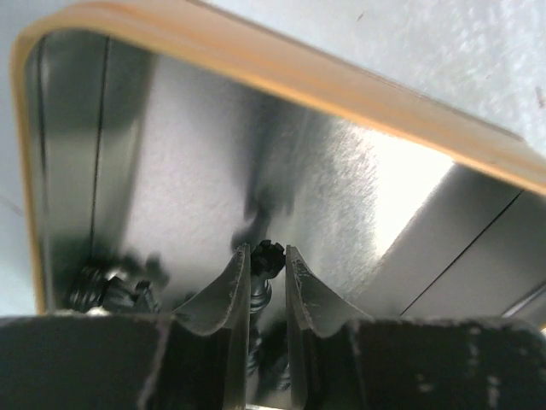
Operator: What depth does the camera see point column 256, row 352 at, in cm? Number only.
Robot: 21.6
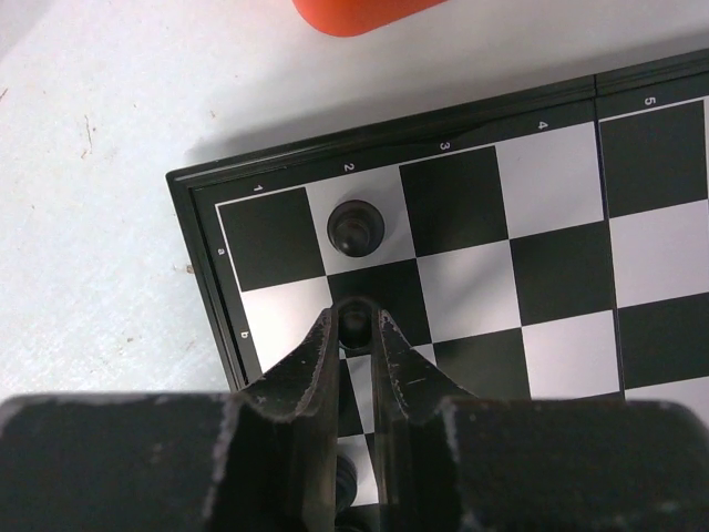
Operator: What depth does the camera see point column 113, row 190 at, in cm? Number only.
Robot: 18.6
